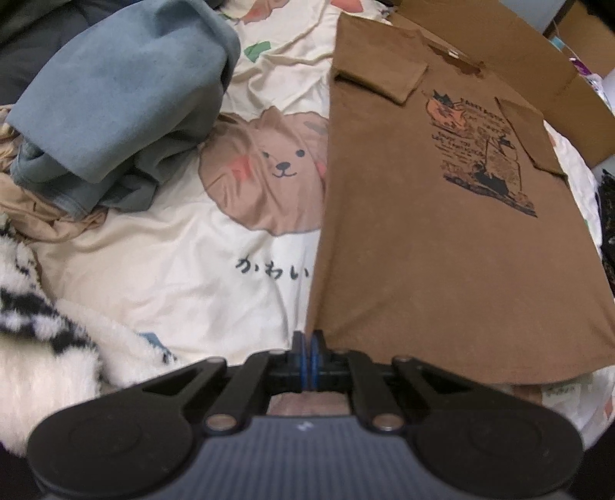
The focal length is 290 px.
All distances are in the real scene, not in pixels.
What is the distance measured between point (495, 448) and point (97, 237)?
1.113 ft

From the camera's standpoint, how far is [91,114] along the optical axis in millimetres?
172

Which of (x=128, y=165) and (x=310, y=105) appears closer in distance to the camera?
(x=128, y=165)

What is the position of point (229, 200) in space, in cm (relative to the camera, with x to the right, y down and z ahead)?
(-7.9, -7.0, 27.7)

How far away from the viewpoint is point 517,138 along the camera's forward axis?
0.394 meters

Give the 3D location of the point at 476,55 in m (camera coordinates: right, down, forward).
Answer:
(0.452, -0.569, 0.487)

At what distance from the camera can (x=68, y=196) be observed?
208mm

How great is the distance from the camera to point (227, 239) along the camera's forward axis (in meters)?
0.265

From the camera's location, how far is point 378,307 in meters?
0.255

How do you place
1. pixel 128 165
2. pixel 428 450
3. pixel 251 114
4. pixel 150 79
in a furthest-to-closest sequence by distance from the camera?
1. pixel 251 114
2. pixel 128 165
3. pixel 150 79
4. pixel 428 450

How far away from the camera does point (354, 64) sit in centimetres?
35.2

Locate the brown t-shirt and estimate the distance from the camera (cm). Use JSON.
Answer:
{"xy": [441, 250], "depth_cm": 29.1}

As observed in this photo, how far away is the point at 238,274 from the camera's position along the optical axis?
0.260 m

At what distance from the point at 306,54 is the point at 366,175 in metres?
0.259

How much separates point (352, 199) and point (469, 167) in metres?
0.215

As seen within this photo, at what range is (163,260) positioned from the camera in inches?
10.01

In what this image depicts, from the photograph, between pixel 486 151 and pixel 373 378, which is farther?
pixel 486 151

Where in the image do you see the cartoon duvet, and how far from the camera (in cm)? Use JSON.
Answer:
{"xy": [173, 269], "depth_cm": 25.2}

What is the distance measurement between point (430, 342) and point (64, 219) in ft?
1.316
